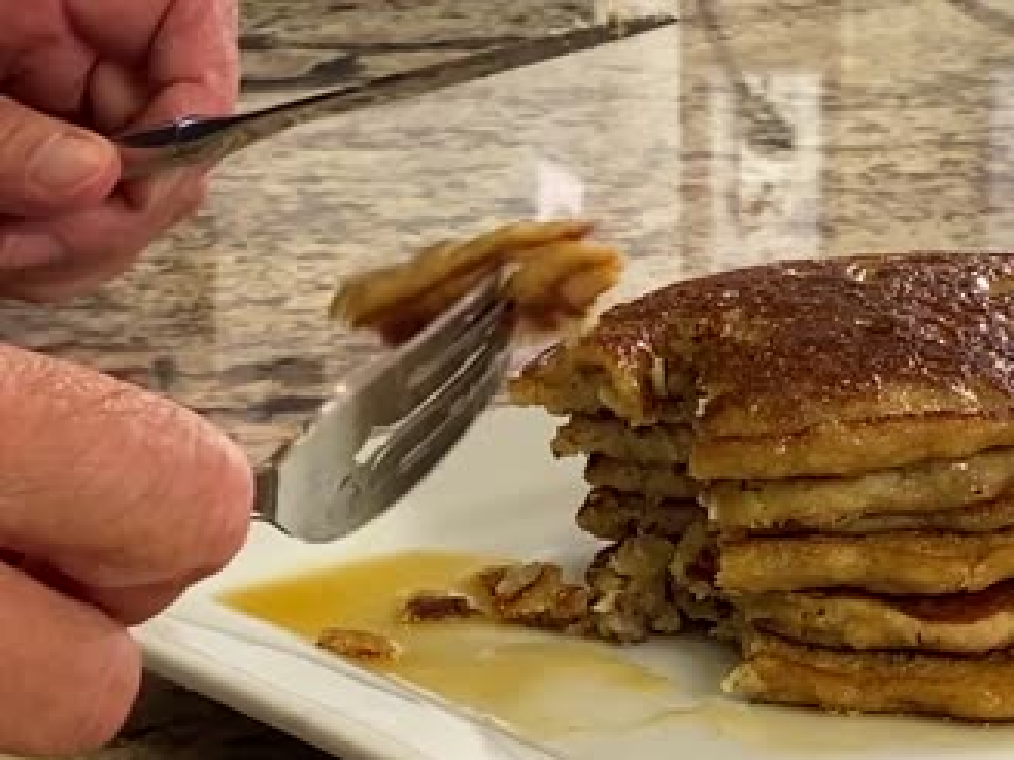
Roughly how far is the stack of pancakes seen at (x=910, y=483) from the golden brown pancake seen at (x=860, y=359) in the actual scene?
1. 4.4 centimetres
2. 2.4 centimetres
Answer: 2. 2.4 centimetres
